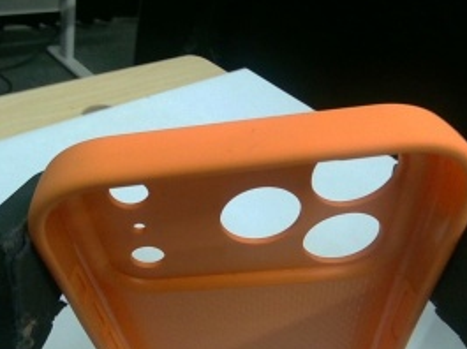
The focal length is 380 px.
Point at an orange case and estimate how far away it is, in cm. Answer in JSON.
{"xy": [242, 305], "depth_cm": 9.2}
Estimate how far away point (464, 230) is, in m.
0.072
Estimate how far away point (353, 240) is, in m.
0.347
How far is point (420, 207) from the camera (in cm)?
7.4
